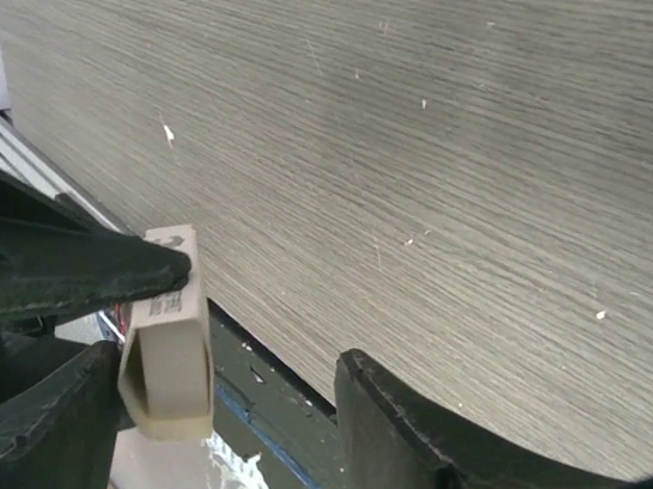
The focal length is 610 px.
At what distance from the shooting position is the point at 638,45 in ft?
0.589

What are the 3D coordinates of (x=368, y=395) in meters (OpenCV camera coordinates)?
(0.007, 0.027, 0.108)

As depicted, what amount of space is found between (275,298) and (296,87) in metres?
0.121

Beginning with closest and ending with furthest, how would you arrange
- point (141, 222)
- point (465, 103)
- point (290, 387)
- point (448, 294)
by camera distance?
point (465, 103), point (448, 294), point (290, 387), point (141, 222)

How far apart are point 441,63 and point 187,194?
8.14 inches

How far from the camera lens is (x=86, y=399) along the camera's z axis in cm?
10.5

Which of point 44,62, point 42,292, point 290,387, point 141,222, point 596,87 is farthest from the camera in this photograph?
point 44,62

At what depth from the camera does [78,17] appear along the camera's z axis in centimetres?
42.7

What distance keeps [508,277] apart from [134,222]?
1.030 feet

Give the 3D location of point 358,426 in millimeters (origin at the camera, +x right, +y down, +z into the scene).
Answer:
(6, 35, 117)

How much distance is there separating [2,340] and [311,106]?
16.7 cm

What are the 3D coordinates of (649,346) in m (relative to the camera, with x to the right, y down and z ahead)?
(0.098, 0.032, 0.200)

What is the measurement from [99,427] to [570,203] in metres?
0.159

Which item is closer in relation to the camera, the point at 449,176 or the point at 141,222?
the point at 449,176

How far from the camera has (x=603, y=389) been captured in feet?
0.706

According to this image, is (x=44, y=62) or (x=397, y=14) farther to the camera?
(x=44, y=62)

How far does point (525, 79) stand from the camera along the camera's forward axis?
0.204 metres

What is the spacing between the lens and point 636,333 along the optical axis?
0.662ft

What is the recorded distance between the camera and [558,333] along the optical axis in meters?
0.221

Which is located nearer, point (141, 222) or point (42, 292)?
point (42, 292)

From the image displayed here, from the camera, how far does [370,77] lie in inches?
9.82

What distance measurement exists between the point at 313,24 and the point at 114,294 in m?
0.173

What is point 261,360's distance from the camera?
0.373m
